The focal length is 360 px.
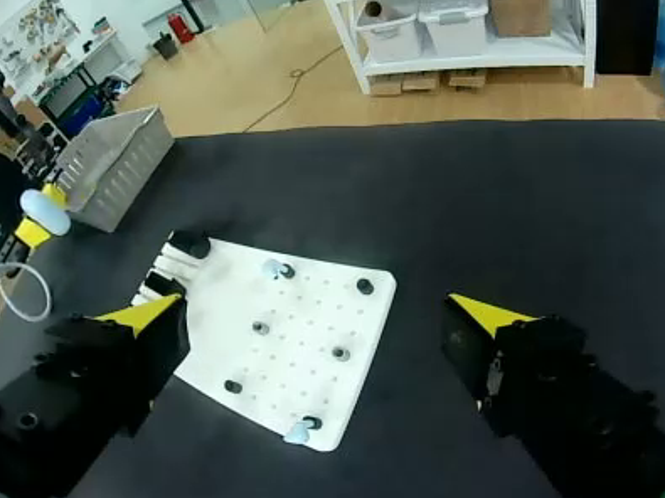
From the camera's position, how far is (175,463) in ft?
0.896

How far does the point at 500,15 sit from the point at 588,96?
544 millimetres

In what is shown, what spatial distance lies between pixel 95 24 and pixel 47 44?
74.3cm

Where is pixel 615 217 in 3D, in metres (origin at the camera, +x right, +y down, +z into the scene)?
(0.248, -0.012, 0.240)

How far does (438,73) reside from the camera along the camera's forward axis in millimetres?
1547

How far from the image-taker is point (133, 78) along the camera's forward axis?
3.626 metres

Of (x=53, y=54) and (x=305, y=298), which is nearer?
(x=305, y=298)

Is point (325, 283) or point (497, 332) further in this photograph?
point (325, 283)

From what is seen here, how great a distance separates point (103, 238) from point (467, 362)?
0.600 m

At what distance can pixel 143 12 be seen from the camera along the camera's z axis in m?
3.493

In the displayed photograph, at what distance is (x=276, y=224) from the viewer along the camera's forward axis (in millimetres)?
389

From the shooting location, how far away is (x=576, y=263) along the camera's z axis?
9.53 inches

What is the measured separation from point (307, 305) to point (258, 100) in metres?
2.104

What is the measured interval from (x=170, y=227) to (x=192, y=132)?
2.045 metres

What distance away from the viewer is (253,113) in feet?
6.692

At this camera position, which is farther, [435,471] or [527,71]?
[527,71]

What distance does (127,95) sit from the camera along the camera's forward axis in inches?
135.50

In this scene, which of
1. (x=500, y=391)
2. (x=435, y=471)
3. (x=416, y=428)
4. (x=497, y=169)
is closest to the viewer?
(x=500, y=391)

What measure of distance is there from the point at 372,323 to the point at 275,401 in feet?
0.338

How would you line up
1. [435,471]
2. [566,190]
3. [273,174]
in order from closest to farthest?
1. [435,471]
2. [566,190]
3. [273,174]

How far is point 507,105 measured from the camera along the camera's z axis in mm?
1323

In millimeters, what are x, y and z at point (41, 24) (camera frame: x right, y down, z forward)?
(-3451, -2365, 2446)

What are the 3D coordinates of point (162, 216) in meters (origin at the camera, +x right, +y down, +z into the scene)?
(-0.249, -0.040, 0.480)
